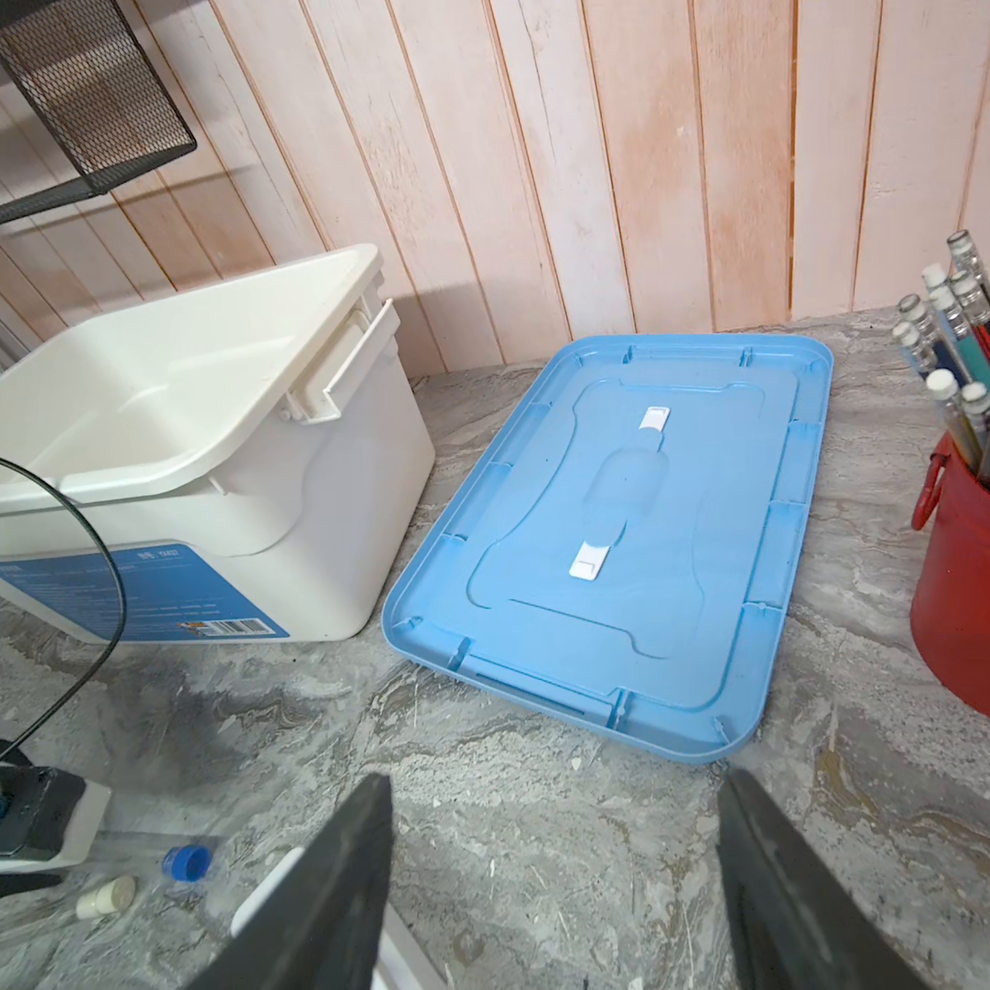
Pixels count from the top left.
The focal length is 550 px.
Discarding the one that sits lower in the picture, which of the blue lid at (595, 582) or the blue cap at (188, 860) is kept?
Answer:
the blue lid
If the goal is to get the blue cap at (188, 860) farther from the photo's vertical midline, should I tap its right or left side?
Answer:
right
If detections are sorted by top-left-origin y in ascending order, which comes first, the blue cap at (188, 860) or the blue lid?
Answer:
the blue lid
Explaining to a person looking back at the camera: is the blue lid on their left or right relative to the blue cap at (188, 860)?
Answer:
left
